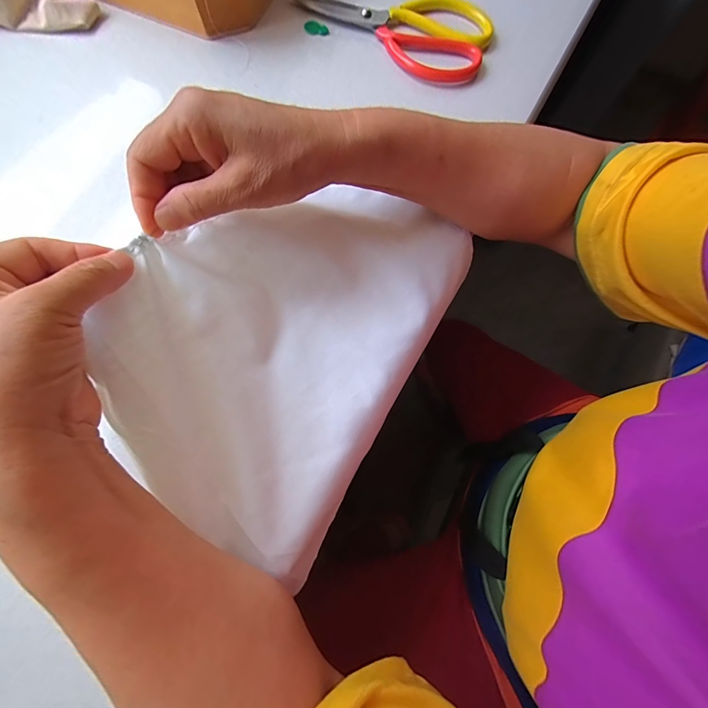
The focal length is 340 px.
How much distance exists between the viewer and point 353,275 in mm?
264

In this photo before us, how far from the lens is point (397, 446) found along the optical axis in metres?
0.883

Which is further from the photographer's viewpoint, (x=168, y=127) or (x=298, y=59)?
(x=298, y=59)

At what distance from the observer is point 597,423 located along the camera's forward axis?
288 millimetres

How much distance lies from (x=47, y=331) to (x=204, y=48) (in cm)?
33.7

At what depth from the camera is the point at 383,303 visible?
26.6cm

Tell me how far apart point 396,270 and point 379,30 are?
0.259m

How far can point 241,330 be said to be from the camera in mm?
239

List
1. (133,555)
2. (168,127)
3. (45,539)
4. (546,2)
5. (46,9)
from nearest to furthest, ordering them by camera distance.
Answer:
(45,539)
(133,555)
(168,127)
(46,9)
(546,2)

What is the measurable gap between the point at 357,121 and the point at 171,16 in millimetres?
286

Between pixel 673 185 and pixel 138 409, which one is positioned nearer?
pixel 138 409

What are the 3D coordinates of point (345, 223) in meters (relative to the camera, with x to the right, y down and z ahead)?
(-0.007, -0.101, 0.264)

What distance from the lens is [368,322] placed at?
0.865 ft

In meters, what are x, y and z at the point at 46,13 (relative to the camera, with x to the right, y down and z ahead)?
(-0.289, -0.319, 0.320)

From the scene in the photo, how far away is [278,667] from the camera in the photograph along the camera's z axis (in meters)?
0.177

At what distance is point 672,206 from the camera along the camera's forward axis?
0.219 meters

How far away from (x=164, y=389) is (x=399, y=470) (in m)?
0.751

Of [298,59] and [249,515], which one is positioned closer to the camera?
[249,515]

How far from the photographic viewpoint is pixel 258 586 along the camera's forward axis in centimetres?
20.4

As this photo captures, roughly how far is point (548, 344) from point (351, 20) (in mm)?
1217

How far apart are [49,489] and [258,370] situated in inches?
4.93

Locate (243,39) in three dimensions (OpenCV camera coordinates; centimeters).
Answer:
(-10.8, -30.9, 33.5)

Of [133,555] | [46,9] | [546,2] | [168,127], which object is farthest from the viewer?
[546,2]
